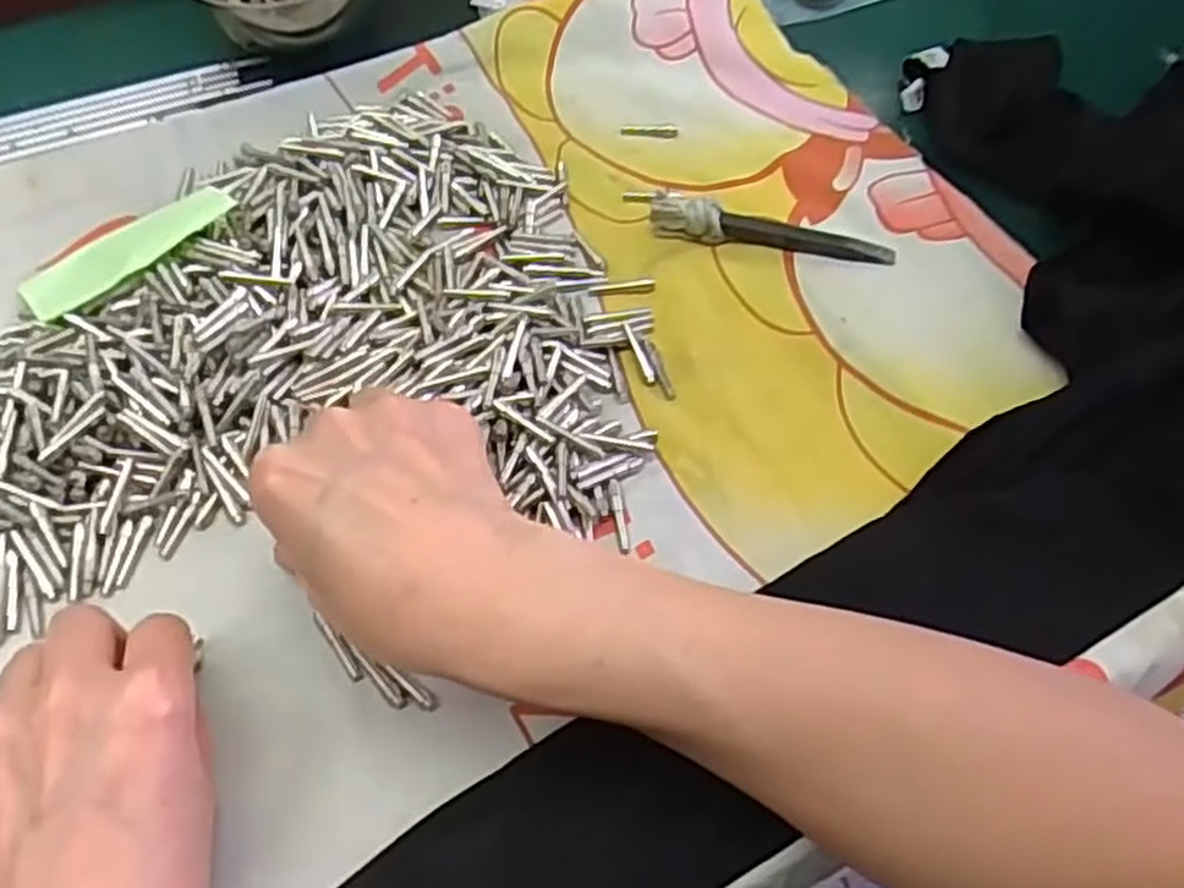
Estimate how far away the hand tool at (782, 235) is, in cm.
39.9
